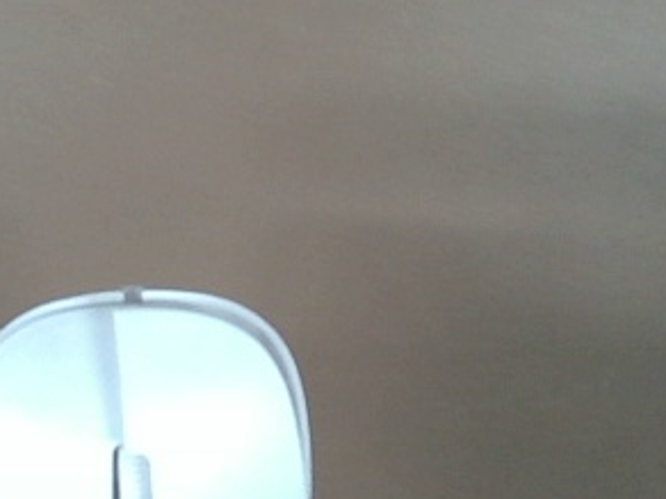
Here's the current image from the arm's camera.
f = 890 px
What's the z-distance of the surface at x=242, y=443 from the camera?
13.5 centimetres

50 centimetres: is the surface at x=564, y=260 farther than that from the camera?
no

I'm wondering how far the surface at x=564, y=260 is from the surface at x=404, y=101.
8.3 centimetres

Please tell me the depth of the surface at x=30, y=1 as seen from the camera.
29.4 centimetres

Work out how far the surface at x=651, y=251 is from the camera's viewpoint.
34.1 centimetres

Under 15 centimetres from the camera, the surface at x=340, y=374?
no

